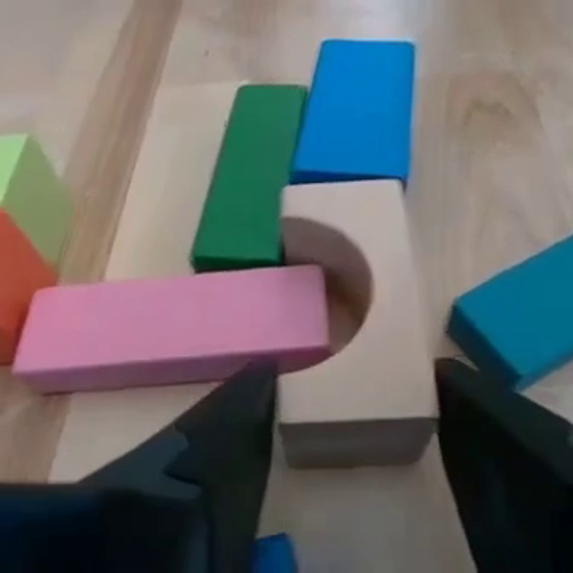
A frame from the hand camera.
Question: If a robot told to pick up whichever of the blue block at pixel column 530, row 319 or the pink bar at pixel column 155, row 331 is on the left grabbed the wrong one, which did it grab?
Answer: The blue block

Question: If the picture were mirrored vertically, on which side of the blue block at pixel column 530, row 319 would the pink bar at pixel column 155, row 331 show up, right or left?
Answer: Left

